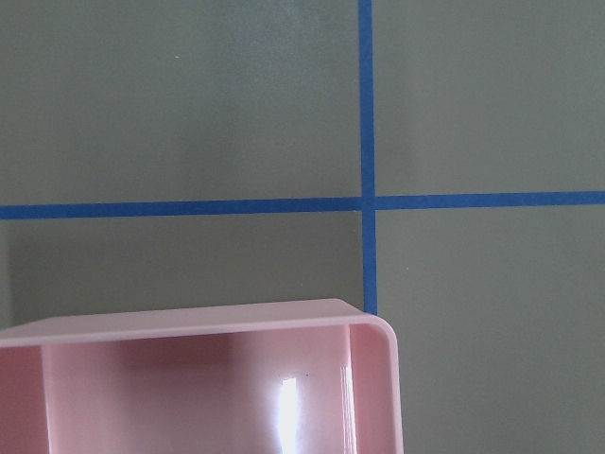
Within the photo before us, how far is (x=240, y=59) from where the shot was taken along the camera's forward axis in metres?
0.315

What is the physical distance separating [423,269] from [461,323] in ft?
0.164

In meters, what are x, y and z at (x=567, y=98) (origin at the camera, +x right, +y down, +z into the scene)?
(0.196, -0.094, 0.324)

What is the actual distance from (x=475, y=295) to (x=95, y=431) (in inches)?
11.59

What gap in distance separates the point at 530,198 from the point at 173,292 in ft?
0.892

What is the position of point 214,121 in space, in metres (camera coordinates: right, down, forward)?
(-0.065, -0.075, 0.315)

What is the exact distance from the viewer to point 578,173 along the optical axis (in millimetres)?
325

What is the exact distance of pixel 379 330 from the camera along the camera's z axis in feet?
0.749

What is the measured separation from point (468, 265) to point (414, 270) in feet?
0.133

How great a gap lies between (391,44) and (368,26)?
0.071ft

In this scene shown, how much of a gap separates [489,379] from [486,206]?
129 mm

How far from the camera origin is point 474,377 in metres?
0.326

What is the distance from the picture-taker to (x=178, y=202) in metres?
0.316

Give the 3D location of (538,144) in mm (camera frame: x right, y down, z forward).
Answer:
(174, -60, 324)

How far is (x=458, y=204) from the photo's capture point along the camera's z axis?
1.059 feet

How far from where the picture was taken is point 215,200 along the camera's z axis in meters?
0.317

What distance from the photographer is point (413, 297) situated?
1.060 feet

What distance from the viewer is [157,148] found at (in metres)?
0.314
